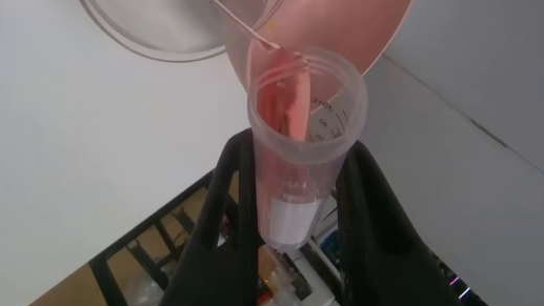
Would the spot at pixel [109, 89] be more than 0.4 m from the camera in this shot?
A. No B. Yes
A

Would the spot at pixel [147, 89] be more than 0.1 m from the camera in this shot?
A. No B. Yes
B

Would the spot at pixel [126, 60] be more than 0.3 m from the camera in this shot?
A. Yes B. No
B

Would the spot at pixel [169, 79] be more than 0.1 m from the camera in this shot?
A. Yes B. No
A

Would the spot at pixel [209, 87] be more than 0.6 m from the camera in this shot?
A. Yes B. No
B

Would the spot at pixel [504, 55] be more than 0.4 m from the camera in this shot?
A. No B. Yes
A

